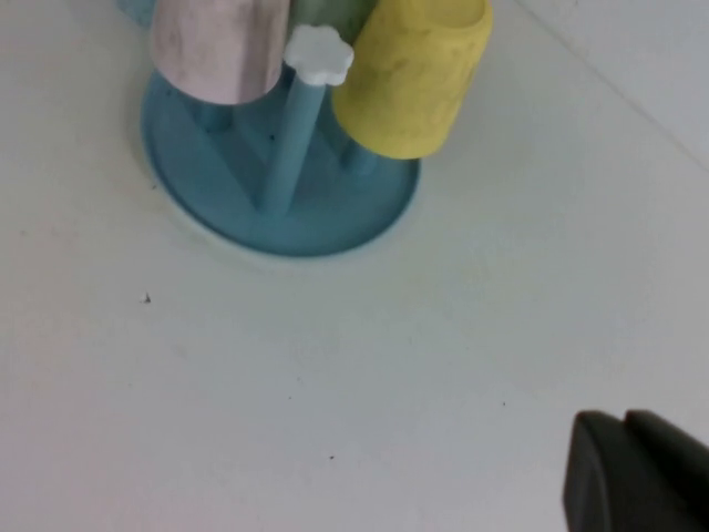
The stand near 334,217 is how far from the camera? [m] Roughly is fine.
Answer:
0.45
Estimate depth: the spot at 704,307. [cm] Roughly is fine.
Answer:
52
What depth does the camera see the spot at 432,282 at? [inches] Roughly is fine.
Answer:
18
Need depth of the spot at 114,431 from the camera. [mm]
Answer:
361
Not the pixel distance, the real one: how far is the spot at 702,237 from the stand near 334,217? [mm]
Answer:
313
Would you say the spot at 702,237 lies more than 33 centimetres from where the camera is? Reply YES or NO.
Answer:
YES
